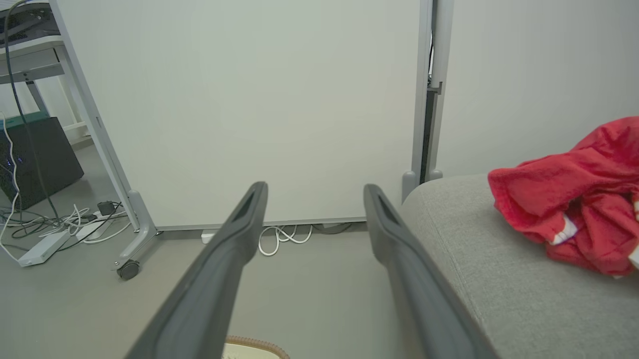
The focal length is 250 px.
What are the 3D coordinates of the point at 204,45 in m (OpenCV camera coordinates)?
(-0.301, -0.361, 0.648)

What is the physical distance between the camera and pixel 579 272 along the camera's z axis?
0.774 ft

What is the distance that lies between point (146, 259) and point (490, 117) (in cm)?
124.0

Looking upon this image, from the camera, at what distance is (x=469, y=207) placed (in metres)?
0.380

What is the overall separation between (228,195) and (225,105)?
0.308 meters

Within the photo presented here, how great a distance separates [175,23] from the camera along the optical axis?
24.71 inches

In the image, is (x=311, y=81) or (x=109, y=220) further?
(x=109, y=220)

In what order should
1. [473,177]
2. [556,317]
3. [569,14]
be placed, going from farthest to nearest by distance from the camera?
1. [569,14]
2. [473,177]
3. [556,317]

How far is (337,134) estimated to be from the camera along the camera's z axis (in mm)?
732

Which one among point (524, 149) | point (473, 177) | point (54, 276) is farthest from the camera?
point (54, 276)

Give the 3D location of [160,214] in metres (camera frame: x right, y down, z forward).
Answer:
(-0.586, 0.133, 0.911)

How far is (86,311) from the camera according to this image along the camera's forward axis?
0.702 m

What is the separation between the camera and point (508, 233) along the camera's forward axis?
308 millimetres

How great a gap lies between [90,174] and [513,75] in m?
2.679

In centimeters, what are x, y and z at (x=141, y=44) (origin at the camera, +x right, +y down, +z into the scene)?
(-48.4, -37.3, 65.6)

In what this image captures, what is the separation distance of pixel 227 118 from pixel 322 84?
302mm

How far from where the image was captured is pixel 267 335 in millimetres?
593

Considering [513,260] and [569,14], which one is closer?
[513,260]

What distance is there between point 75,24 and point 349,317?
3.591 ft

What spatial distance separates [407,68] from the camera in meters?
0.640

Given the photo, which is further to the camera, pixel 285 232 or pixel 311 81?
pixel 285 232

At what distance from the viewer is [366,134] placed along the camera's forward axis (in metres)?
0.727

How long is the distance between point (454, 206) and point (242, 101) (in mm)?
603
